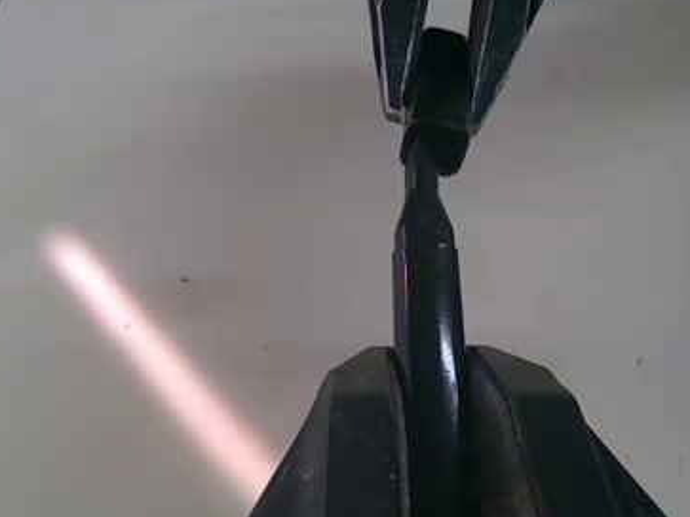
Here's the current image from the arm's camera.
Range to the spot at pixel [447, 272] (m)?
0.100 m
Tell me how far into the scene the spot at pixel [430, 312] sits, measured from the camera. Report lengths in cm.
9.5 cm
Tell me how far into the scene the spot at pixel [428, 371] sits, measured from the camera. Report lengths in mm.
89 mm
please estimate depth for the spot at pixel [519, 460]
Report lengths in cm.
6.7 cm
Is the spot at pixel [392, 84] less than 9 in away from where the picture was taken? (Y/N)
Y
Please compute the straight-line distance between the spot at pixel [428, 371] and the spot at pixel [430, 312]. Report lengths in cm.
0.9 cm
